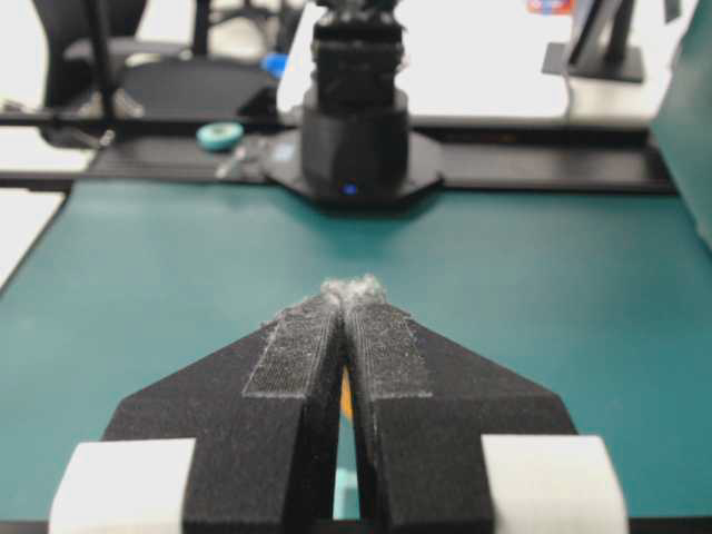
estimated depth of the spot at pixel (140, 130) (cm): 90.7
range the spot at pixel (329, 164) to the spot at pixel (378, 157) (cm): 5.1
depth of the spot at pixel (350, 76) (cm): 68.8
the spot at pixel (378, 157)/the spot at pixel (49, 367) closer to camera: spot at pixel (49, 367)
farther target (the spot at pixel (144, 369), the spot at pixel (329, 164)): spot at pixel (329, 164)
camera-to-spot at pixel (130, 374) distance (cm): 54.4
